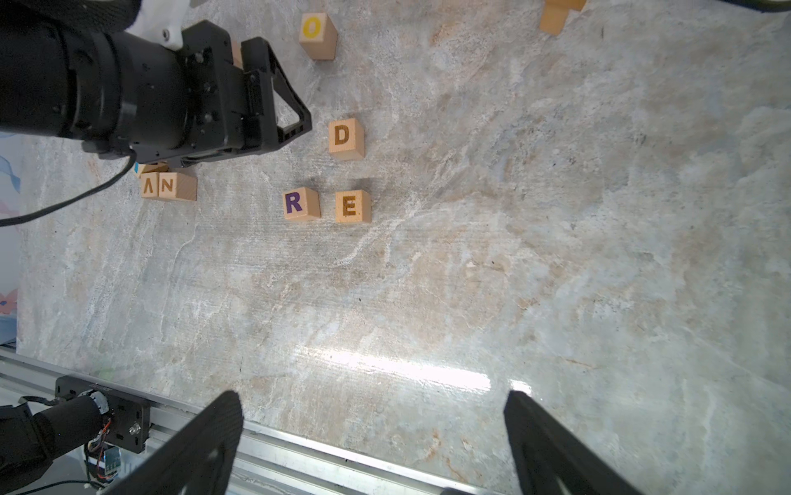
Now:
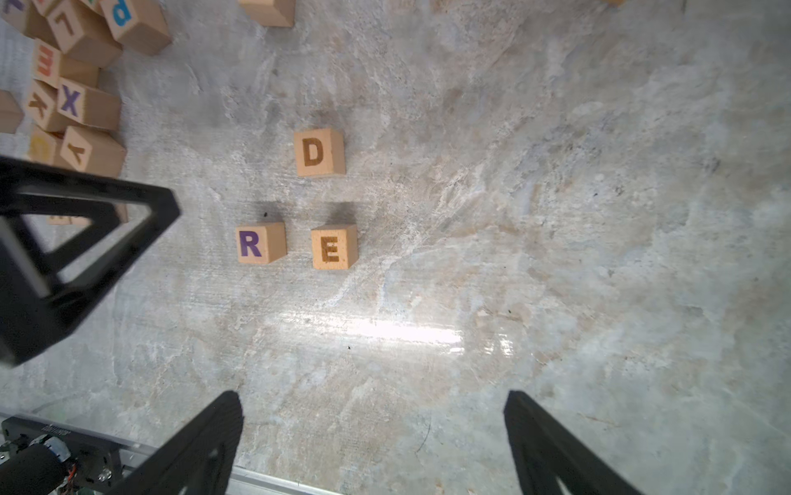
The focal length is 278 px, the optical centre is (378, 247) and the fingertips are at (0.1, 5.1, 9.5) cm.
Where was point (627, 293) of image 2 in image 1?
[588, 242]
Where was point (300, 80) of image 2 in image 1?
[336, 93]
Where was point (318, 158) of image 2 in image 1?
[345, 139]
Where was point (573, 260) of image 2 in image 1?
[541, 217]
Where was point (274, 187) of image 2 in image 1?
[310, 169]
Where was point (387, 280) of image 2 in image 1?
[393, 239]
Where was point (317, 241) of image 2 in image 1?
[339, 200]
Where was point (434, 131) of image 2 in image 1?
[431, 124]
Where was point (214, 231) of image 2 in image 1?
[261, 205]
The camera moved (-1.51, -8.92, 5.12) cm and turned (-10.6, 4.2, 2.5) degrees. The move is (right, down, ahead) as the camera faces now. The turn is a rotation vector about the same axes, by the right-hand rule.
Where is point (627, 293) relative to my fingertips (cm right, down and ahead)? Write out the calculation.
In image 1: (588, 242)
Lens distortion: small
Corrected for the turn = (588, 242) rotated by (10.6, -4.2, -2.5) degrees = (560, 183)
Shift in y = 183 - 293 = -110 px
Pixels from centre = 183 - 247 = -64 px
Depth = (focal length · move down - pixels from centre · move ahead) / shift = (278 · (-8.92) - (-64) · 5.12) / (-110) = (-2479.76 - (-327.68)) / (-110) = -2152.08 / (-110) = 19.6 cm
Right of the camera ≈ 17.7 cm
Down from the camera ≈ 3.0 cm
From the fingertips = (right, down, depth) - fingertips = (17.7, 3.0, 19.6) - (0.1, 5.1, 9.5) = (17.6, -2.1, 10.1) cm
Would the fingertips close on that exact spot? no
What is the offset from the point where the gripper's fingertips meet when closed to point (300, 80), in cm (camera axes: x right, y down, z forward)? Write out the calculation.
In image 1: (336, 93)
Lens distortion: small, but non-square pixels can throw off triangulation
Depth ≈ 22.6 cm
Right of the camera ≈ -6.3 cm
Down from the camera ≈ -12.7 cm
From the fingertips = (right, down, depth) - fingertips = (-6.3, -12.7, 22.6) - (0.1, 5.1, 9.5) = (-6.4, -17.8, 13.1) cm
Would the fingertips close on that exact spot? no
